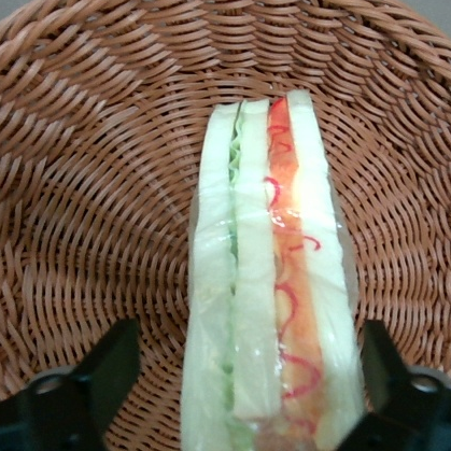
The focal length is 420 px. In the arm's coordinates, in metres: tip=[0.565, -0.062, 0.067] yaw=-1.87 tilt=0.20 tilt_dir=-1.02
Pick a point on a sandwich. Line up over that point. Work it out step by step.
Sandwich: at (265, 280)
Spot straight below the gripper: (254, 331)
Gap right in the image: about 0.002 m
Gap up in the image: about 0.028 m
Image right, in the arm's axes = (cos(yaw), sin(yaw)) = (cos(-1.87), sin(-1.87)) = (-0.295, -0.956)
Image up, in the arm's axes = (-sin(yaw), cos(yaw)) = (0.956, -0.295)
Move = gap right * image right + gap up * image up = 0.002 * (-0.295, -0.956) + 0.028 * (0.956, -0.295) = (0.026, -0.010) m
Goal = tip + move = (0.565, -0.062) + (0.026, -0.010) = (0.591, -0.072) m
Length of the move = sqrt(0.026^2 + (-0.010)^2) = 0.028 m
Lined up before moving (within 0.02 m)? 0.028 >= 0.02, so no
